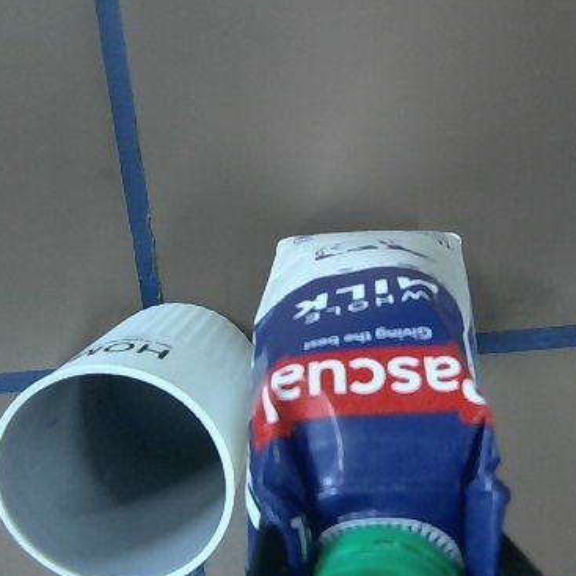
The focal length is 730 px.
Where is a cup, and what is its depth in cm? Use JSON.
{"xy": [109, 468], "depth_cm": 30.9}
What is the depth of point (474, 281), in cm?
31.5
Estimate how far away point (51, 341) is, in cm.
33.7
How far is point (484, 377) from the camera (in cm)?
32.5
